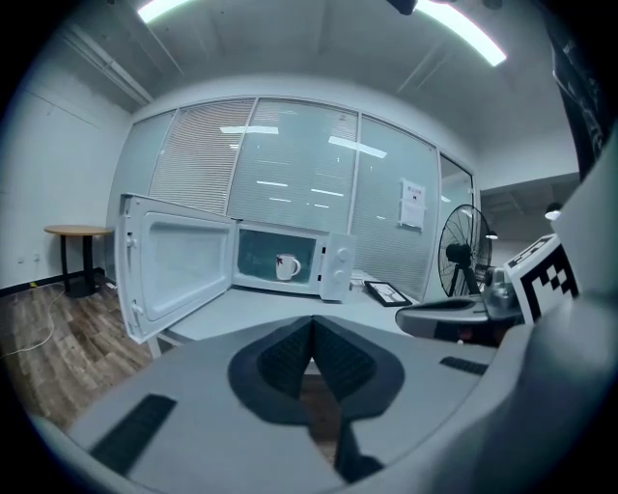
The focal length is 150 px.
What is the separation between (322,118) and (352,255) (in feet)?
4.781

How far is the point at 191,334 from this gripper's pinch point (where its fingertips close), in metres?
0.296

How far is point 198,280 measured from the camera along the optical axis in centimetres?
31.4

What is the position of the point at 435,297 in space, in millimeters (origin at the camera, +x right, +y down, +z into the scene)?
(1534, 631, 1394)

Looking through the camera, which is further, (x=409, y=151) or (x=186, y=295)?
(x=409, y=151)

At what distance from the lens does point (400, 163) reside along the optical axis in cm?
126.2

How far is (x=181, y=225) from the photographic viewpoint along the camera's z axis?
0.234 meters

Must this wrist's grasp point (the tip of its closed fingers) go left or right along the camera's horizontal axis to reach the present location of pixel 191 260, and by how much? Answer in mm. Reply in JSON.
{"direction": "left", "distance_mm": 281}

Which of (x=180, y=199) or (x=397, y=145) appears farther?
(x=397, y=145)

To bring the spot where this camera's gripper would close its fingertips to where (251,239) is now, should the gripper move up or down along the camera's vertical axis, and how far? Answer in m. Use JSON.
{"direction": "up", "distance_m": 0.077}

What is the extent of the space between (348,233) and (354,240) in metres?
0.781

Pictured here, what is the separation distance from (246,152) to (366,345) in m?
1.504

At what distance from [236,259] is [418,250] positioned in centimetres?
167.2

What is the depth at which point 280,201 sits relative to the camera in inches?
46.14

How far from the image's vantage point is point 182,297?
0.828ft

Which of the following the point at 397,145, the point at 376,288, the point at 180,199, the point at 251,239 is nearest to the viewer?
the point at 251,239

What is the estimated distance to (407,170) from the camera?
127.4 centimetres

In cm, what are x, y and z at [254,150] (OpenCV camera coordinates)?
(-49.1, -86.6, 112.5)

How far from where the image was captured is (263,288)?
49.8cm

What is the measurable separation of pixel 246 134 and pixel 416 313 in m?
1.646

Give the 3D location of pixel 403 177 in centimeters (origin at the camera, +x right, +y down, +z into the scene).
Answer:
(97.4, -71.8, 127.3)

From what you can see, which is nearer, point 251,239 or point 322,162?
point 251,239

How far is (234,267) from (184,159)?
4.866 feet

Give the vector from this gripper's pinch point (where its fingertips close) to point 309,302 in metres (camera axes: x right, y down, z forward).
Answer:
(-0.007, 0.146, 0.382)

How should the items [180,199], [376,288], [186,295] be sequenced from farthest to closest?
1. [180,199]
2. [376,288]
3. [186,295]

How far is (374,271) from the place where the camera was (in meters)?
1.301

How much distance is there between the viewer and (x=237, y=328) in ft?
0.928
